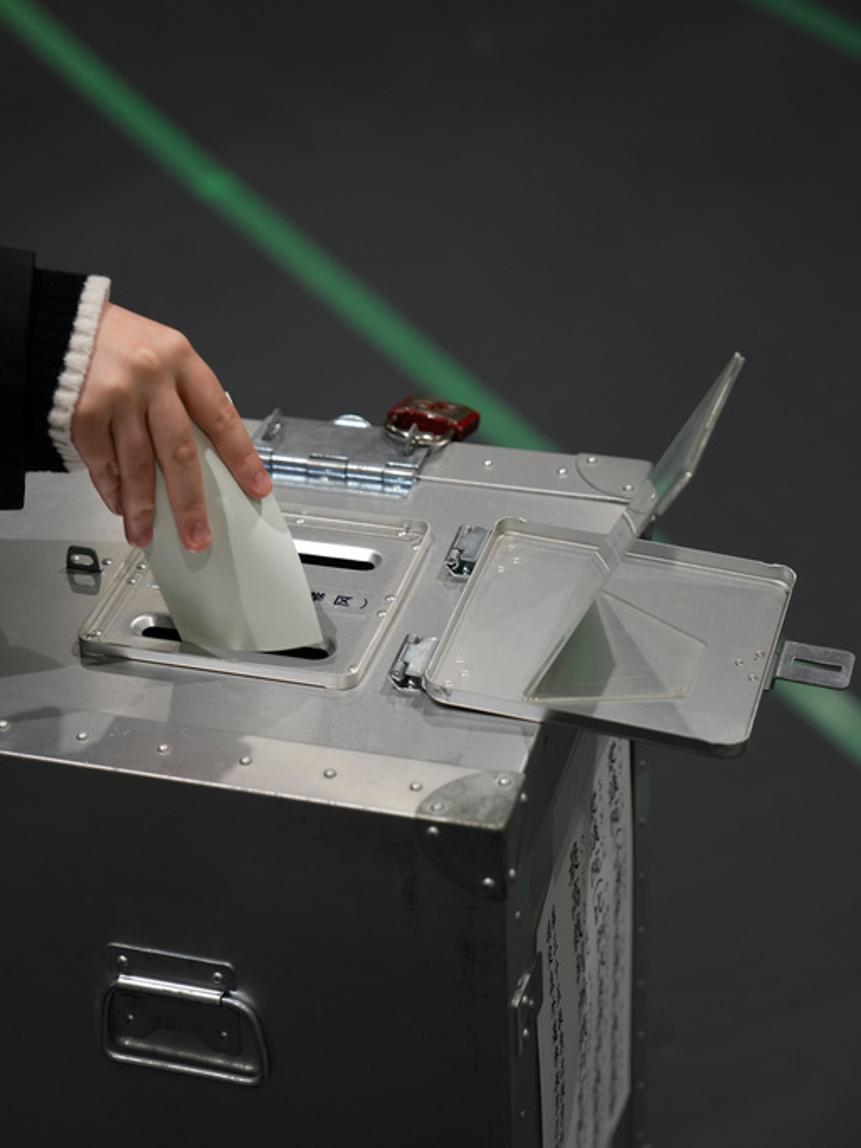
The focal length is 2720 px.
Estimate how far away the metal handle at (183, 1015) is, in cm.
144.7
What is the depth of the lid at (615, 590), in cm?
143.0
